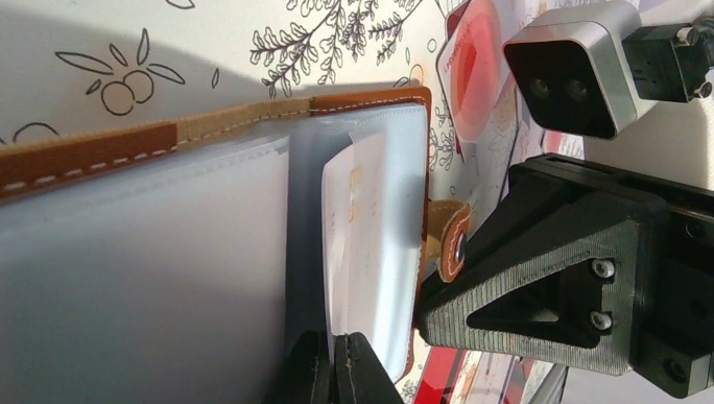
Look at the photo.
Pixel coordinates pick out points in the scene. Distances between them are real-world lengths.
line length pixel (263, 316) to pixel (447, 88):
11 cm
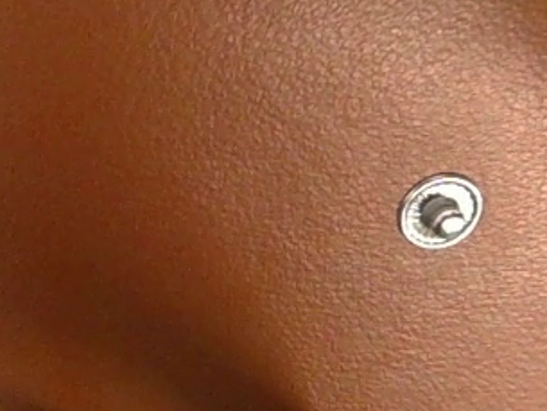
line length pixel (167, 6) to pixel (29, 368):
4 cm
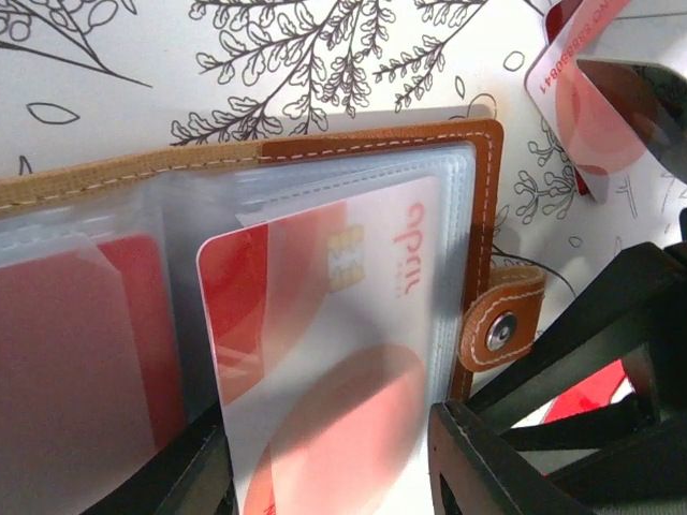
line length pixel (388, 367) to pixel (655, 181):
11 cm
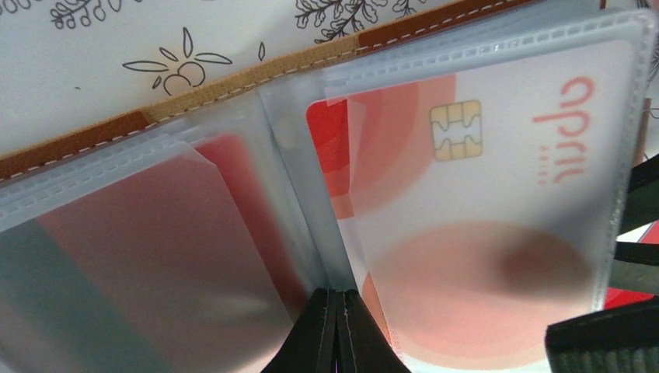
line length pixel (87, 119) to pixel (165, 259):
3 cm
